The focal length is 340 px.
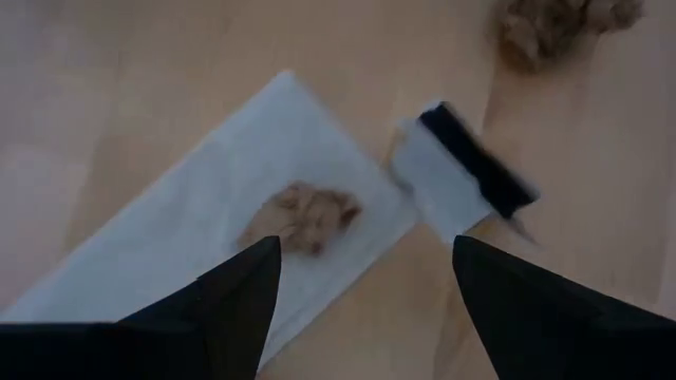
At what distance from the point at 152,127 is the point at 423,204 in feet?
0.430

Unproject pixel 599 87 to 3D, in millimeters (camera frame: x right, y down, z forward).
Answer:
(119, -49, 156)

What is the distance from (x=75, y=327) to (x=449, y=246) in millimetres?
137

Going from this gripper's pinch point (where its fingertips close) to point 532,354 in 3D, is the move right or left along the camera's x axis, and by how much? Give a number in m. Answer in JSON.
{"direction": "right", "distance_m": 0.031}

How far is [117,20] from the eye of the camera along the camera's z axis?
6.63 inches

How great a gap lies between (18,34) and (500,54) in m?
0.236

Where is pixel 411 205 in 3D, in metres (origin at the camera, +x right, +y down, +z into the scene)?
(0.032, 0.005, 0.152)

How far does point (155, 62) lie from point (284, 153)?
79 mm

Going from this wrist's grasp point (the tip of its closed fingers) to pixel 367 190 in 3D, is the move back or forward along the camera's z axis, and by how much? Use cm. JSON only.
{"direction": "forward", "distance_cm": 4.4}

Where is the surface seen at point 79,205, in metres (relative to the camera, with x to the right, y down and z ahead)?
(-0.121, 0.006, 0.158)

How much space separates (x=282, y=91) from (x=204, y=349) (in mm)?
127

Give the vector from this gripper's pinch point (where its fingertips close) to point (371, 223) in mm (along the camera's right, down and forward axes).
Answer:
(4, -6, 42)

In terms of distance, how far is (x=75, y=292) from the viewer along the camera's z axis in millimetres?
153

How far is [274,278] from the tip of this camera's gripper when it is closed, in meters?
0.032

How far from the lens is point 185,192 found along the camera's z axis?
6.16 inches

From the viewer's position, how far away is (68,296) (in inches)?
6.01

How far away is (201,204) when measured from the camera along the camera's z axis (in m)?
0.155

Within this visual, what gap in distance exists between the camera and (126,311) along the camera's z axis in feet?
0.495

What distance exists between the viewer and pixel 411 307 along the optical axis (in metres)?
0.147

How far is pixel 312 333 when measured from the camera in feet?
0.483

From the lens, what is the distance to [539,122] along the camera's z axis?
154 millimetres

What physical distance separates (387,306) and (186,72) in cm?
14.4
